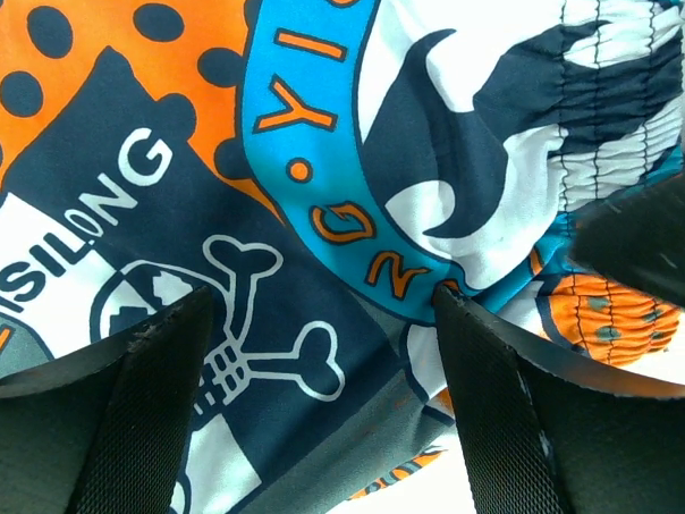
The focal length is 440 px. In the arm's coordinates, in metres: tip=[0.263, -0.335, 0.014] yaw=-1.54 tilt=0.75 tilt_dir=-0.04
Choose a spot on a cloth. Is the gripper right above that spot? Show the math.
Cloth: pixel (318, 145)
Where the gripper would land: (320, 297)
Offset right in the image ≈ 0.000 m
Offset up in the image ≈ 0.049 m
Image right, in the arm's axes = (cos(yaw), sin(yaw)) = (cos(-1.54), sin(-1.54)) = (0.031, -1.000)
Image up, in the arm's axes = (-sin(yaw), cos(yaw)) = (1.000, 0.031)
Move = offset right * image right + offset up * image up = 0.000 * (0.031, -1.000) + 0.049 * (1.000, 0.031) = (0.049, 0.002) m
New position = tip + move = (0.263, -0.335) + (0.049, 0.002) = (0.312, -0.333) m
Length of the move = sqrt(0.049^2 + 0.002^2) = 0.049 m
Lined up (within 0.02 m)? 0.049 >= 0.02, so no
